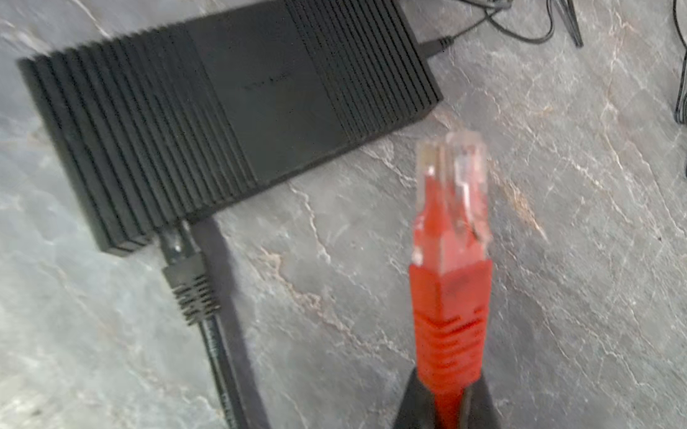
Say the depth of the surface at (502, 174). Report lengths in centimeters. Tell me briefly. From where the picture was taken, the surface at (502, 174) is about 22.0 centimeters away.
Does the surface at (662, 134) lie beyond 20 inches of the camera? No
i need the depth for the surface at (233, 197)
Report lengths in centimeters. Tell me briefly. From the viewpoint of this photo, the surface at (233, 197) is 17.3 centimeters away.
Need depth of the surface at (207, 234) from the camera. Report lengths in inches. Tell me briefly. From the viewpoint of this photo, the surface at (207, 234) is 7.5 inches away.
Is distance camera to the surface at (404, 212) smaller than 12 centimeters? No
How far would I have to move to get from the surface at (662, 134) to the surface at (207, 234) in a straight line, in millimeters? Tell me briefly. The 3D distance between the surface at (662, 134) and the surface at (207, 234) comes to 287 millimeters.
